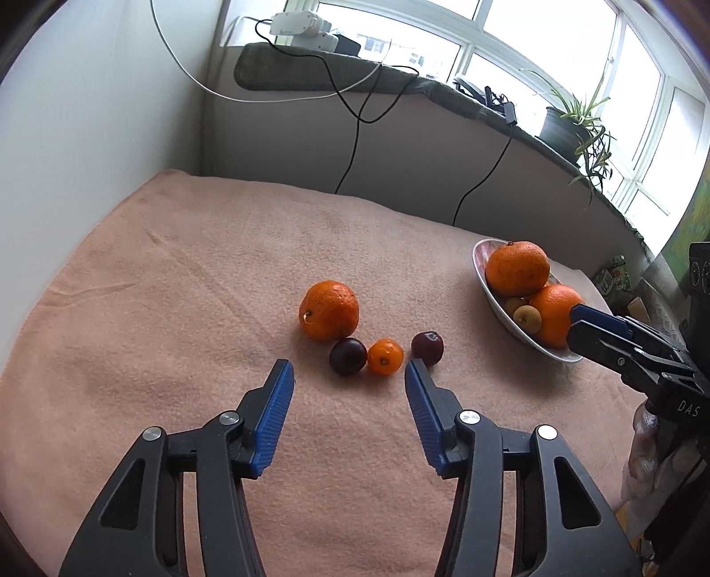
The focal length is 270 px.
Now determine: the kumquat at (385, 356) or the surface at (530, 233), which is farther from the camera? I'd go with the surface at (530, 233).
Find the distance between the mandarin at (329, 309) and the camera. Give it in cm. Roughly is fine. About 16 cm from the camera.
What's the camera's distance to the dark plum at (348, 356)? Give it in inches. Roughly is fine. It's 6 in away.
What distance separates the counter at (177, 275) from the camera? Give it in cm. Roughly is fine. I'd estimate 18 cm.
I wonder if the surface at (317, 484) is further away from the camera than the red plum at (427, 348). No.
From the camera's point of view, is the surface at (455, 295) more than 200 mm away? Yes.
